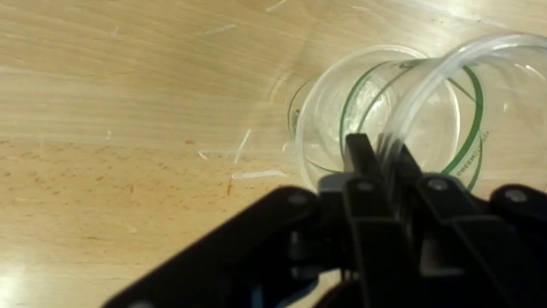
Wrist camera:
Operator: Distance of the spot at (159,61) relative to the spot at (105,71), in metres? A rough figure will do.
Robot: 0.03 m
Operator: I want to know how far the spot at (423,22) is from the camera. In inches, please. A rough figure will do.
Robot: 13 in
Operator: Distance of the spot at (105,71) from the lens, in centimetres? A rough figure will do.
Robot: 29 cm
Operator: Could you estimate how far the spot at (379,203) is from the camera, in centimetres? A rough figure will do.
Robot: 11 cm
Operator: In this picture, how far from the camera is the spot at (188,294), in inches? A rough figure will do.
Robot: 3 in
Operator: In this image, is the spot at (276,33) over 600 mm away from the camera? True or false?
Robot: False
